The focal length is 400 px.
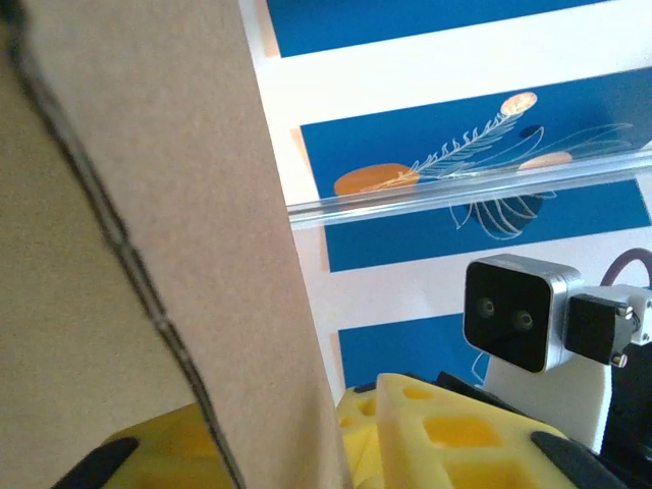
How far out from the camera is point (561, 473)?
0.177 feet

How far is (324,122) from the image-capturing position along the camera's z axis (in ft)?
1.802

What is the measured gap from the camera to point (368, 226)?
0.801 meters

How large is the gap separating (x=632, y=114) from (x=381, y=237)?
1.486 feet

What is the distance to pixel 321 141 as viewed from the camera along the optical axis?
1.933ft

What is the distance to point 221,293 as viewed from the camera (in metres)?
0.055

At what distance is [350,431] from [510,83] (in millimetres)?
521

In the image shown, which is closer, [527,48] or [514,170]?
[527,48]

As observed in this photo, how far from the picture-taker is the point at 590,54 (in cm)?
48.3

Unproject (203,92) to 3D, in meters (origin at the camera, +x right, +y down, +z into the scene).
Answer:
(-0.019, -0.024, 0.062)

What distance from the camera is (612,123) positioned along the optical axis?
2.120ft

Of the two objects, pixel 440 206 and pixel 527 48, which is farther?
pixel 440 206

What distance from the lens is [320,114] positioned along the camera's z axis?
1.741 ft

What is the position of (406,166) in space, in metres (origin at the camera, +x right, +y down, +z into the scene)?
(0.141, -0.135, 0.701)

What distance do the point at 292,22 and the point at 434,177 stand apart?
44.6 cm

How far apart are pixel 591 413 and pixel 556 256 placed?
0.676 meters

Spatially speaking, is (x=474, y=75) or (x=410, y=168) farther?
(x=410, y=168)

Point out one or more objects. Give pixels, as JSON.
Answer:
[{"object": "tall cardboard panel", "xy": [152, 204]}]
